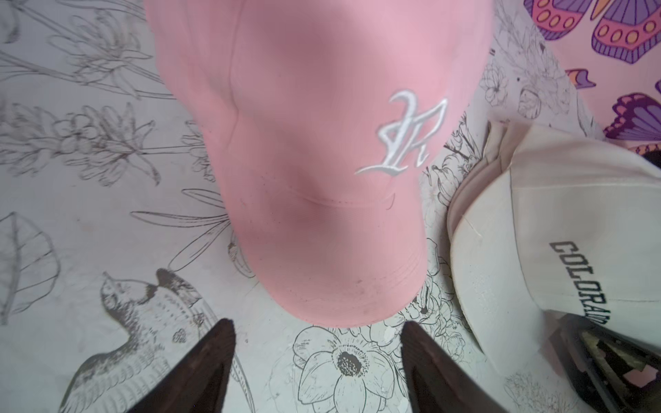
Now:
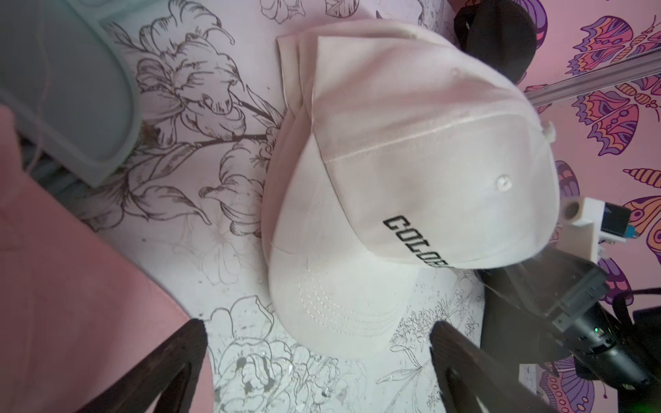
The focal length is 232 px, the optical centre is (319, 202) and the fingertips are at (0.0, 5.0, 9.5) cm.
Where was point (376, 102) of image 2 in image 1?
[572, 162]
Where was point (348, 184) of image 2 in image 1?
[526, 209]
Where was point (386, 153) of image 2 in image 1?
[573, 191]
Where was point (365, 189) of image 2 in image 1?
[543, 215]
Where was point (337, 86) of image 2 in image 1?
[538, 149]
